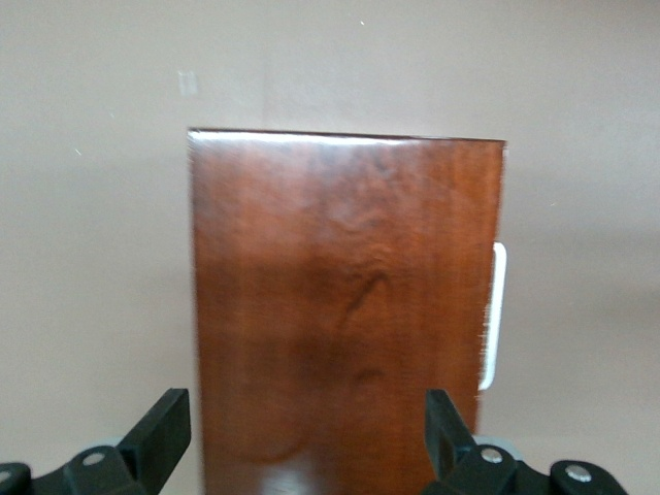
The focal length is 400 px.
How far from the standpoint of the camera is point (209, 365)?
0.342 m

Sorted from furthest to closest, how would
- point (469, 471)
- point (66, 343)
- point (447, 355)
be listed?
point (66, 343)
point (447, 355)
point (469, 471)

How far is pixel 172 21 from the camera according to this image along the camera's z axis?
1.569 ft

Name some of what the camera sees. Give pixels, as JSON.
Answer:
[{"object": "handle", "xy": [496, 314]}]

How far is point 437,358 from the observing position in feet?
1.165

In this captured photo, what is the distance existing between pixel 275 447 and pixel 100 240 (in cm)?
35.2

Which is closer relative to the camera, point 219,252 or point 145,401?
point 219,252

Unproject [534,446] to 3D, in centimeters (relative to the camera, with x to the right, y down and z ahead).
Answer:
(31.6, 30.4, 62.0)

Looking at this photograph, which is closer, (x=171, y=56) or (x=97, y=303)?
(x=171, y=56)

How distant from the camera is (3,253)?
1.675 feet

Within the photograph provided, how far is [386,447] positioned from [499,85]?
0.459 m

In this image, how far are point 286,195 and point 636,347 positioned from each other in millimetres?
603

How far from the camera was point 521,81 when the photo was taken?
1.706ft

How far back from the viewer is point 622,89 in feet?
1.742

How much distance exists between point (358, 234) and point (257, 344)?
127mm

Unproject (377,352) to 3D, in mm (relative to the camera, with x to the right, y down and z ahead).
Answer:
(39, 88, 350)

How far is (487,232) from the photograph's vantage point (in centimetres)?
33.8

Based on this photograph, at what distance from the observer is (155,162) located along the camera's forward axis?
0.505m
